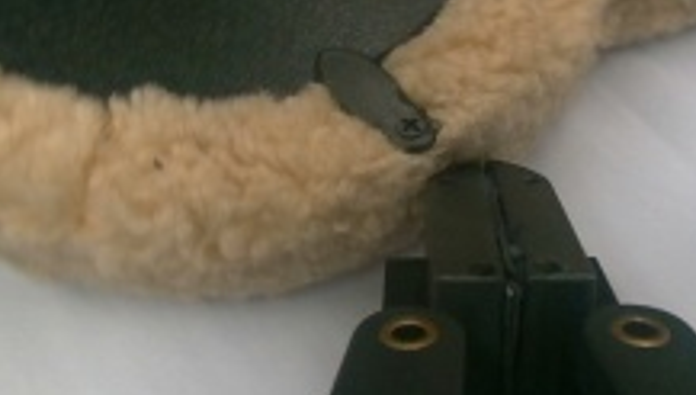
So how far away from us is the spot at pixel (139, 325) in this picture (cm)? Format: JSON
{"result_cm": 10}
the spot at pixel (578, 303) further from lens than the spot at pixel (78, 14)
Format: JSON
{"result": false}
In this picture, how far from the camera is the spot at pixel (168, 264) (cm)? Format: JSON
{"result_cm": 9}
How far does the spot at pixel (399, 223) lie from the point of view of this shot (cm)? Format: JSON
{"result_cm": 10}
